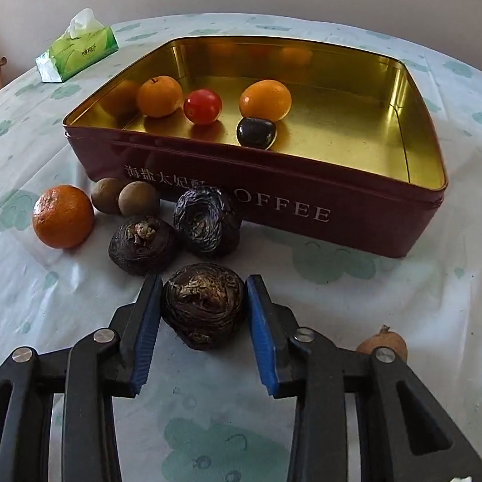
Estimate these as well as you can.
### I'm wondering whether the tomato @ (203, 106) is less wide than 4cm. Write 1 for yes and 0 for no.
1

### I'd like the distance from the camera to the green tissue pack @ (78, 51). No need to be exact. Tell me briefly.
The green tissue pack @ (78, 51) sits 39cm from the camera.

### For the red tin @ (296, 217) and the tomato @ (203, 106), whose distance to the camera is larger? Answer in a sentence.
Between the red tin @ (296, 217) and the tomato @ (203, 106), the greater distance from the camera belongs to the tomato.

